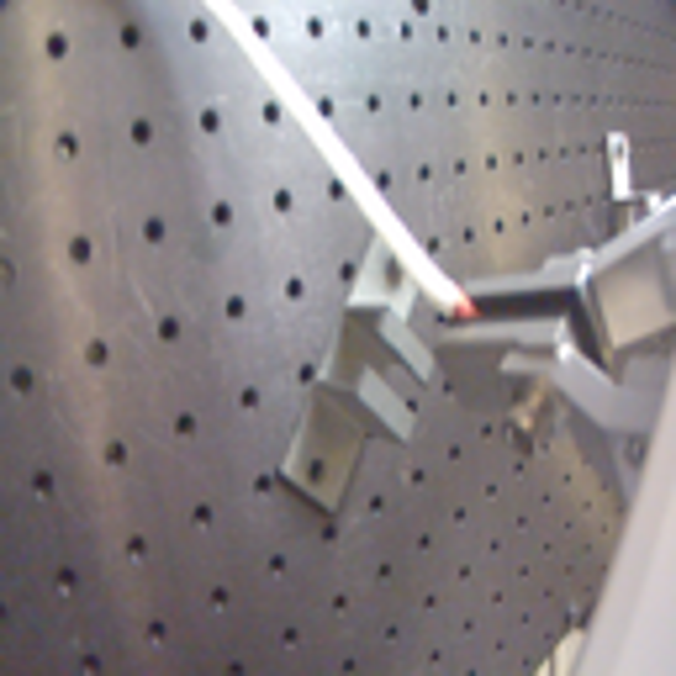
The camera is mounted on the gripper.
Which is nearer to the camera, would you say: the spot at pixel (409, 155) or the spot at pixel (536, 150)? -> the spot at pixel (409, 155)
For the spot at pixel (308, 76) and the spot at pixel (477, 551), which is farther from the camera? -> the spot at pixel (477, 551)
How far do you reckon the spot at pixel (477, 551) is from the spot at pixel (409, 155), in millimetres? -> about 155 millimeters
How distant is the spot at pixel (71, 509) from the spot at pixel (520, 134), in millimetres? -> about 259 millimeters
Determine whether the spot at pixel (71, 509) or the spot at pixel (520, 134) is closer to the camera. -> the spot at pixel (71, 509)
camera to the spot at pixel (377, 256) distance pls
[millimetres] -> about 224 millimeters
